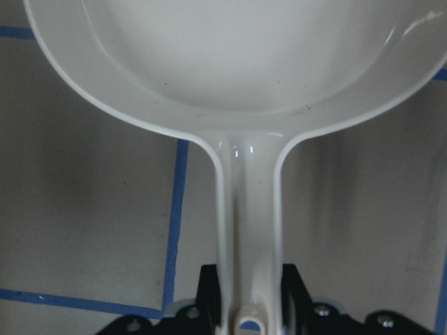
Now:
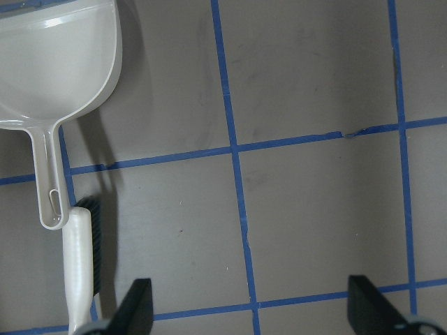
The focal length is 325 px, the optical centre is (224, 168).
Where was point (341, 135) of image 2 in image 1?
out of view
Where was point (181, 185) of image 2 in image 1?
out of view
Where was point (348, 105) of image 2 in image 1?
out of view
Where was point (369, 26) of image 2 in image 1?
out of view
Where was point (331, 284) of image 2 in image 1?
out of view
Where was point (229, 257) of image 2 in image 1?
out of view
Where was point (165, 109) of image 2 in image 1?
[346, 260]
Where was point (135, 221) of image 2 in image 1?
out of view
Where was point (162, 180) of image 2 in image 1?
out of view
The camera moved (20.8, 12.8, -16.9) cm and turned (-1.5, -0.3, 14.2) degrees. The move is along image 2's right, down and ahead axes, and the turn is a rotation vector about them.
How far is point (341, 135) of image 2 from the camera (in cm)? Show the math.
Match in image 1: out of view, so can't triangulate
Depth ≈ 45.6 cm
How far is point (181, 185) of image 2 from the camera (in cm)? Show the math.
Match in image 1: out of view, so can't triangulate
Depth ≈ 46.8 cm
